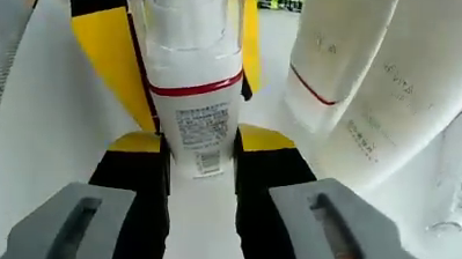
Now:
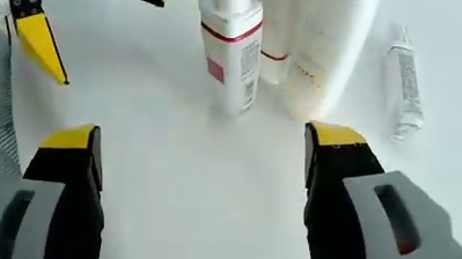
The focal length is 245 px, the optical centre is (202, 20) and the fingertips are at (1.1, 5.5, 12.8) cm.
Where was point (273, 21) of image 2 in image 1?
[330, 48]
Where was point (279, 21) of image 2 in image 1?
[339, 50]
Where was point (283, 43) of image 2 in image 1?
[337, 83]
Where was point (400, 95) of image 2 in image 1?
[456, 182]
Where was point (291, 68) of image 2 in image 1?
[342, 120]
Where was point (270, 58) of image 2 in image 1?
[316, 98]
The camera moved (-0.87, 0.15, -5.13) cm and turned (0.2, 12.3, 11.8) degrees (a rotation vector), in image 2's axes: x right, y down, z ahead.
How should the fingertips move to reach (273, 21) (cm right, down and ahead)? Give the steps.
Same point in image 1: (330, 48)
Lens distortion: too large to triangulate
Depth ≈ 16.1 cm
Right of the camera = (x − centre x) × depth ÷ focal length = (273 − 202) × 16.1 ÷ 245 = 4.7 cm
Down from the camera = (y − centre y) × depth ÷ focal length = (21 − 20) × 16.1 ÷ 245 = 0.1 cm
From the fingertips = (right, down, depth) − fingertips = (4.7, 0.1, 16.1) − (1.1, 5.5, 12.8) = (3.6, -5.4, 3.3) cm
Between the fingers? no
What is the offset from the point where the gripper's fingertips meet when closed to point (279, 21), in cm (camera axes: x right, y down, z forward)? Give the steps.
Same point in image 1: (339, 50)
Lens distortion: too large to triangulate
Depth ≈ 15.8 cm
Right of the camera = (x − centre x) × depth ÷ focal length = (279 − 202) × 15.8 ÷ 245 = 5.0 cm
Down from the camera = (y − centre y) × depth ÷ focal length = (21 − 20) × 15.8 ÷ 245 = 0.1 cm
From the fingertips = (right, down, depth) − fingertips = (5.0, 0.1, 15.8) − (1.1, 5.5, 12.8) = (3.9, -5.4, 3.0) cm
Between the fingers? no
